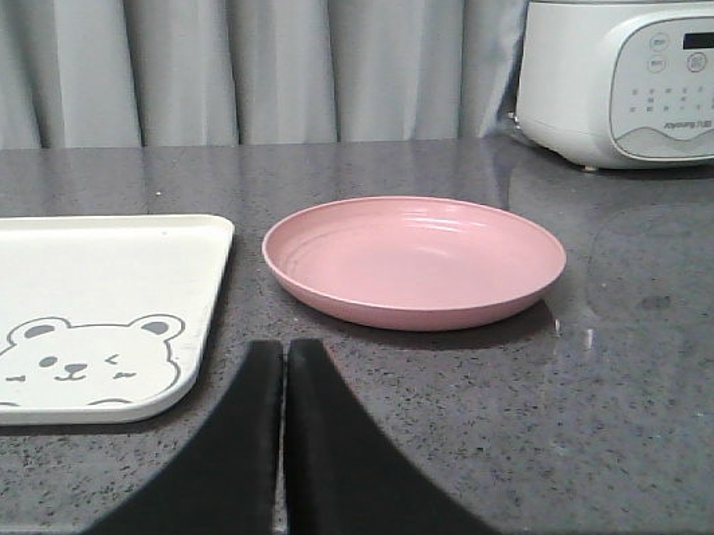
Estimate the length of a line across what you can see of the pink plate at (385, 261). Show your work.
True size ≈ 18.8 cm
Edge pixels: (265, 257), (562, 269)
Size in pixels = sqrt((562 - 265)^2 + (269 - 257)^2) = 297 px
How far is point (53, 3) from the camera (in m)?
0.821
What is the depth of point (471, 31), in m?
0.824
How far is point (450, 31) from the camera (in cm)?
81.6
